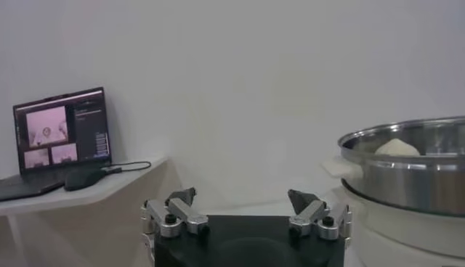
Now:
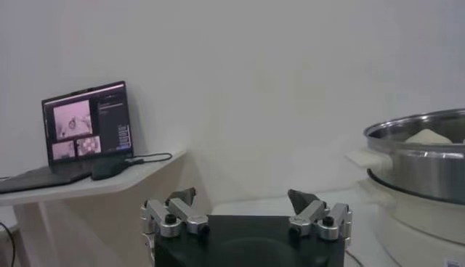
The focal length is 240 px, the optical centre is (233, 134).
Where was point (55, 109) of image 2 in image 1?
[28, 115]
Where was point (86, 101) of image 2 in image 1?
[62, 108]
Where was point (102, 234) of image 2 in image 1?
[77, 246]
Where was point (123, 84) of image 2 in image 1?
[102, 90]
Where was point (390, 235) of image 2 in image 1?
[363, 242]
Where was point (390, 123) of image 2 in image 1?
[362, 133]
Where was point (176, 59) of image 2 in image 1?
[157, 65]
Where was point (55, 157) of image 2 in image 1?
[27, 166]
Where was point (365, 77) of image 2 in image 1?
[341, 86]
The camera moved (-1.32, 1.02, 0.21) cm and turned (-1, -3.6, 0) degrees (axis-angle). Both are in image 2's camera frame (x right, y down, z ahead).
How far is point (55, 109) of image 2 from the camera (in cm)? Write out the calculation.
Same point in image 1: (28, 115)
Lens distortion: small
Corrected for the turn = (28, 115) rotated by (1, 3.6, 0) degrees = (53, 112)
Shift in y = 112 - 109 = 3 px, too small to triangulate
Depth by eye: about 87.7 cm
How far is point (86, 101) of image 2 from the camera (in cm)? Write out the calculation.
Same point in image 1: (62, 108)
Lens distortion: small
Corrected for the turn = (62, 108) rotated by (1, 3.6, 0) degrees = (83, 105)
Shift in y = 105 - 101 = 4 px, too small to triangulate
Depth by eye: about 84.4 cm
